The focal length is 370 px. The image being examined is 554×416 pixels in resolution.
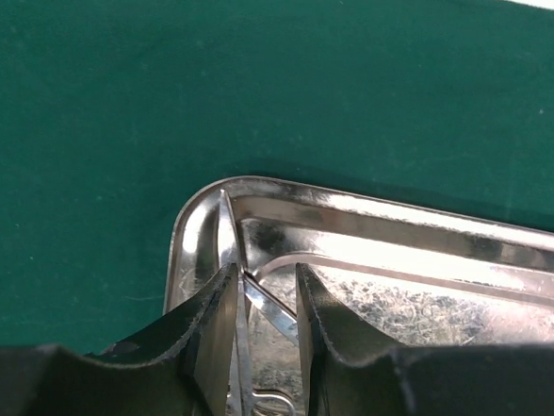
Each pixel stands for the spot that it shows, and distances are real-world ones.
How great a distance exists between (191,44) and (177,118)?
0.100 feet

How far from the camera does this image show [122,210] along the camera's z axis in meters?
0.169

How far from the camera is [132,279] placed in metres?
0.178

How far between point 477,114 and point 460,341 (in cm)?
11.2

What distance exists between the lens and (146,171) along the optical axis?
0.164m

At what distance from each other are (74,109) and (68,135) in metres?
0.012

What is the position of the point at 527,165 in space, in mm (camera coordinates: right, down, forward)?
(112, -19, 160)

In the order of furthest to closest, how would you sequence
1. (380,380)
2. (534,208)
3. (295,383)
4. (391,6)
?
(295,383), (534,208), (391,6), (380,380)

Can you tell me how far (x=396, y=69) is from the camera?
15.1cm

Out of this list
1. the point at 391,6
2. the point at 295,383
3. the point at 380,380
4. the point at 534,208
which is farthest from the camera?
the point at 295,383

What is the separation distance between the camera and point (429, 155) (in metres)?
0.159

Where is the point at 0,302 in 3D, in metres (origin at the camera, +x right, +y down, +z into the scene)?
(-0.136, 0.046, 0.183)

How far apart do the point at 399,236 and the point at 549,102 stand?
85 millimetres

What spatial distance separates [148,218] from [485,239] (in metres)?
0.157

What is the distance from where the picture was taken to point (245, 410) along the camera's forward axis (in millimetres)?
193

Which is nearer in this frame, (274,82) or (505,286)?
(274,82)

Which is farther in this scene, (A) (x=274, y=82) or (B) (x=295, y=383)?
(B) (x=295, y=383)

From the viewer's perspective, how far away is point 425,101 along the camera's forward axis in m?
0.154

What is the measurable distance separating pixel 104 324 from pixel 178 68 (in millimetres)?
129

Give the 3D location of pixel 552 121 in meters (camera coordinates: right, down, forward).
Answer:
(0.120, -0.038, 0.155)

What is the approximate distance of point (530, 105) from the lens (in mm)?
153

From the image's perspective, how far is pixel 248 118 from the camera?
0.516 ft

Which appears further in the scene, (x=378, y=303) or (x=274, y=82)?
(x=378, y=303)
